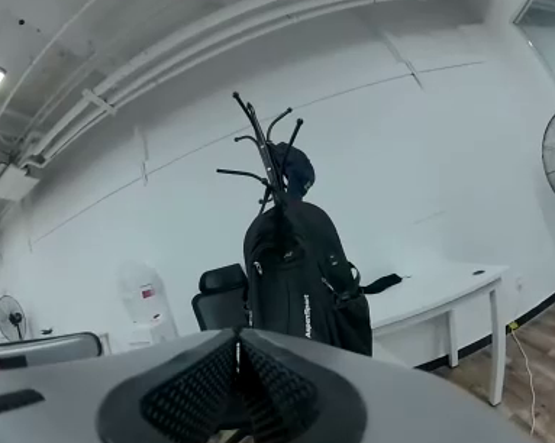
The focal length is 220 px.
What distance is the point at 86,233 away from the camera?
6.117 feet

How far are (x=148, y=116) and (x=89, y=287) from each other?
1951 mm

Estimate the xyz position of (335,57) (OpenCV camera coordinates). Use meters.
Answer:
(0.538, -1.408, 1.647)

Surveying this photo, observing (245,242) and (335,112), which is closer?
(245,242)

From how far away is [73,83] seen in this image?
1.397 m

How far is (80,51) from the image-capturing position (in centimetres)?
142.2

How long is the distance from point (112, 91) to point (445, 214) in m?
2.802

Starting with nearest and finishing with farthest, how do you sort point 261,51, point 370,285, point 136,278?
point 370,285
point 136,278
point 261,51

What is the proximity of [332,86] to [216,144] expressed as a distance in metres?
1.059

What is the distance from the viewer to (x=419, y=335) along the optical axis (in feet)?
4.116

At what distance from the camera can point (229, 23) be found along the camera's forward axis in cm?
127.5

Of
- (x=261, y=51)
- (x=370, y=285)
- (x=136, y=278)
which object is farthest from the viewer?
(x=261, y=51)

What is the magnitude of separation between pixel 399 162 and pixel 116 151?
8.605 ft

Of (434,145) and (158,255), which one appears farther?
(158,255)

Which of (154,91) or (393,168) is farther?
(154,91)

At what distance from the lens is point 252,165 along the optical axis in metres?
1.637

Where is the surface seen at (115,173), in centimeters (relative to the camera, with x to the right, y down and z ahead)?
(-167.0, -52.5, 187.7)

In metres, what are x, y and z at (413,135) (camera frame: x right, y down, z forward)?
(1.016, -0.629, 1.472)

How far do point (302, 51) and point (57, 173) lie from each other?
11.040 ft

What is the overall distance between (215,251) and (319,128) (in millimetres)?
1221

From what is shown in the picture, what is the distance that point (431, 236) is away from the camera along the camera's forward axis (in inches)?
53.91

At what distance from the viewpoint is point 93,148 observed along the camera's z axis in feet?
6.501

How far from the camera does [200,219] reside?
1651 millimetres
